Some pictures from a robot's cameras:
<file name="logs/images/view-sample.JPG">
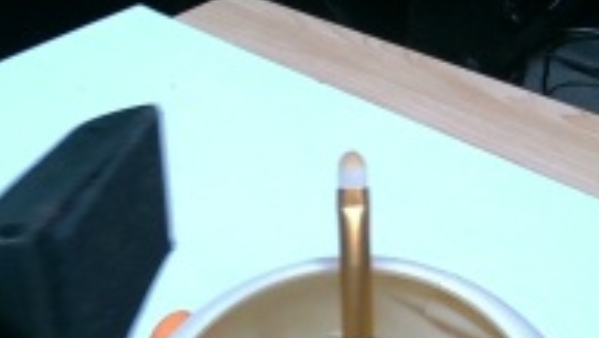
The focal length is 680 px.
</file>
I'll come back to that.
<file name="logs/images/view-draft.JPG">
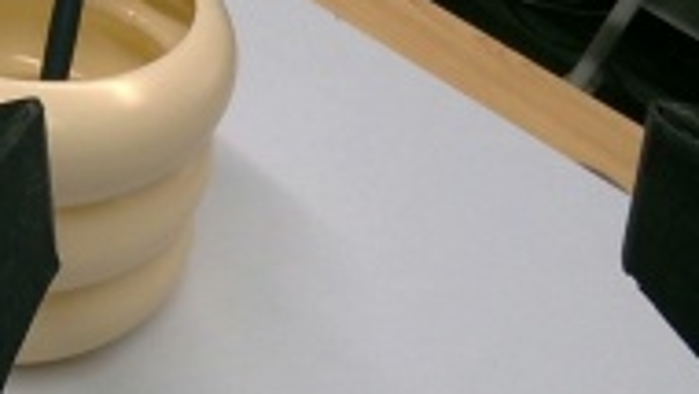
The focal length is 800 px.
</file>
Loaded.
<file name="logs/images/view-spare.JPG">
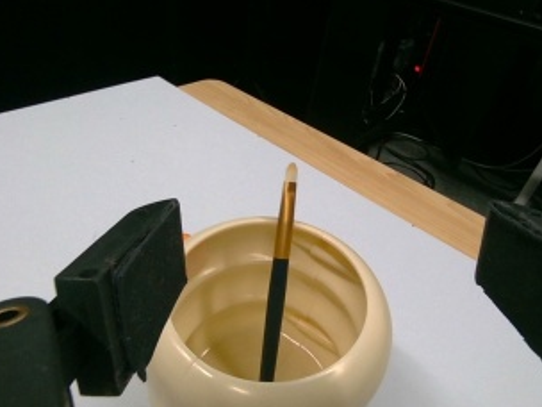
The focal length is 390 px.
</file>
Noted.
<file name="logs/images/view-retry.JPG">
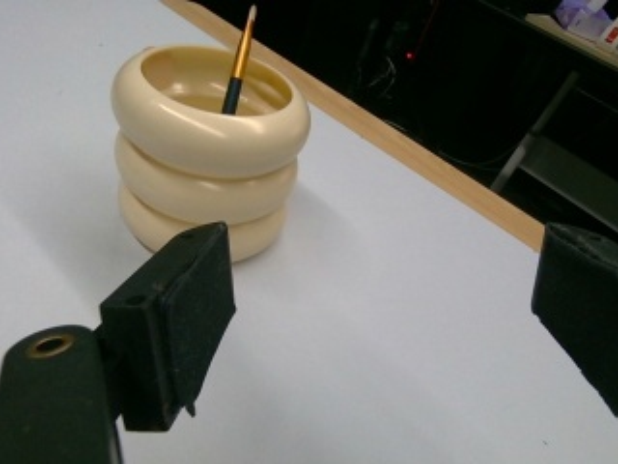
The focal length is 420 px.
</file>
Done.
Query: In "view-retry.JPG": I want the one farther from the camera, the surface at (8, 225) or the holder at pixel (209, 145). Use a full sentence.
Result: Looking at the surface at (8, 225) and the holder at pixel (209, 145), the one further back is the surface at (8, 225).
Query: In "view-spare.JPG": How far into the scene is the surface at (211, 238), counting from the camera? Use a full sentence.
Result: The surface at (211, 238) lies at roughly 17.7 cm from the camera.
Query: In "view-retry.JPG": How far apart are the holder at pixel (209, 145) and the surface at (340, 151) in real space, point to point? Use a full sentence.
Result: Taking depth into account, the holder at pixel (209, 145) and the surface at (340, 151) are 21.7 cm apart.
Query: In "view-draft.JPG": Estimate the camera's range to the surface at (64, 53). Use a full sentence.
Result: The picture puts the surface at (64, 53) at a depth of 20.9 cm.
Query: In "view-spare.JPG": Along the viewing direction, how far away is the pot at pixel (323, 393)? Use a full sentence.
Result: Looking through the camera, the pot at pixel (323, 393) is about 12.7 cm away.
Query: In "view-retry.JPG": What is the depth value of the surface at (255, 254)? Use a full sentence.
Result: The surface at (255, 254) lies at roughly 27.7 cm from the camera.
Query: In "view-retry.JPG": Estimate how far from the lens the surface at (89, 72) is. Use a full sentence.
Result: The camera depth at the surface at (89, 72) is 38.9 cm.
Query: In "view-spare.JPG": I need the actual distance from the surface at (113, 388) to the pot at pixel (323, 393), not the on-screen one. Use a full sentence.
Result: As the crow flies, the surface at (113, 388) to the pot at pixel (323, 393) is 7.8 cm.
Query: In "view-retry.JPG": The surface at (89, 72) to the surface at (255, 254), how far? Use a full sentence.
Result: Taking depth into account, the surface at (89, 72) and the surface at (255, 254) are 25.0 cm apart.
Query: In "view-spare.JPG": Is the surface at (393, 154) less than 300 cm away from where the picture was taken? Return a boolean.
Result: true
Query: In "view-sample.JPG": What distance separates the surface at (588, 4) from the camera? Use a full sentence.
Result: From the lens, the surface at (588, 4) is about 181.5 cm away.
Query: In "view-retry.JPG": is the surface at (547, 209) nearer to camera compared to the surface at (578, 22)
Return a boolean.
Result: false
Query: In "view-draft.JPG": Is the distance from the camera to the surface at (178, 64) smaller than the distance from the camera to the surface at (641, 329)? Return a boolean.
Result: true
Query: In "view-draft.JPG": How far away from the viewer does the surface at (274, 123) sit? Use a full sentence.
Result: The surface at (274, 123) has a depth from the camera of 33.0 cm.
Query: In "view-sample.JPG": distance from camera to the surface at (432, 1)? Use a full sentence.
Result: The distance from the camera to the surface at (432, 1) comes out to 142.8 cm.
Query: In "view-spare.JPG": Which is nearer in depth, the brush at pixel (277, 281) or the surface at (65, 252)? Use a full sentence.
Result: Between the surface at (65, 252) and the brush at pixel (277, 281), the nearer to the camera turns out to be the brush at pixel (277, 281).
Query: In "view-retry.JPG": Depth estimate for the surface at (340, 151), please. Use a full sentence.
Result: Relative to the camera, the surface at (340, 151) sits at a depth of 40.0 cm.
